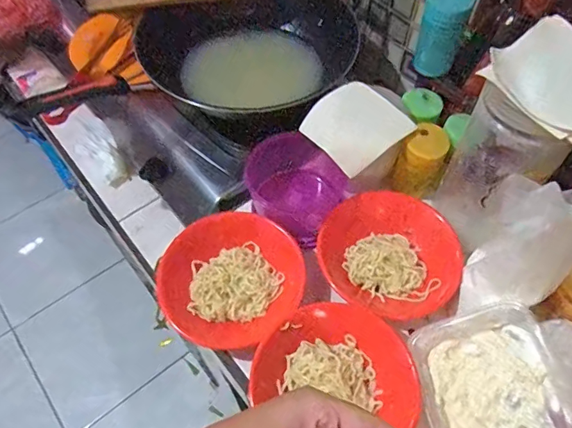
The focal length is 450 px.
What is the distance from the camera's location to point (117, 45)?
30.05 inches

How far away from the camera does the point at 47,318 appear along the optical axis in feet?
4.72

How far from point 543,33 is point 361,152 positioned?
19.2cm

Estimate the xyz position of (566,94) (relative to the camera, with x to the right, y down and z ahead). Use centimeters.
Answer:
(22.0, -9.4, 35.5)

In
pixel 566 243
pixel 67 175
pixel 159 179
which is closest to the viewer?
pixel 566 243

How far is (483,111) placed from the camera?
0.40 meters

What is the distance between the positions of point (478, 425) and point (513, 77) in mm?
303

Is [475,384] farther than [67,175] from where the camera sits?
No

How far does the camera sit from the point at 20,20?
978 mm

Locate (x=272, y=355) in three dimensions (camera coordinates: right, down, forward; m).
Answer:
(-0.013, 0.135, 0.434)

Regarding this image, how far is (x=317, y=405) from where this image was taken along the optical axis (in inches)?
9.88

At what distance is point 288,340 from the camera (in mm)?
441

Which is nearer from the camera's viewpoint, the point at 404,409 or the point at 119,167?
the point at 404,409

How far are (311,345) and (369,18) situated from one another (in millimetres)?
645

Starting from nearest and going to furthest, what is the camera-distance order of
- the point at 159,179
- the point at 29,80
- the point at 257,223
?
the point at 257,223 < the point at 159,179 < the point at 29,80

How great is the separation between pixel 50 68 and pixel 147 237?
0.46 metres

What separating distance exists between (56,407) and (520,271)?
134.8 centimetres

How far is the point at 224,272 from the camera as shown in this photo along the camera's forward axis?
48.4 centimetres

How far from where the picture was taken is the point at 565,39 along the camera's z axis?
37.4cm

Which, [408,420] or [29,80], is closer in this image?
[408,420]

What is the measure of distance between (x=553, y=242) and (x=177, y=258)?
0.36 metres

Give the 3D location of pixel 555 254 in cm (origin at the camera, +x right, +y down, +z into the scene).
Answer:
(23.6, 3.5, 39.8)

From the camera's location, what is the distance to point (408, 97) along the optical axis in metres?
0.54
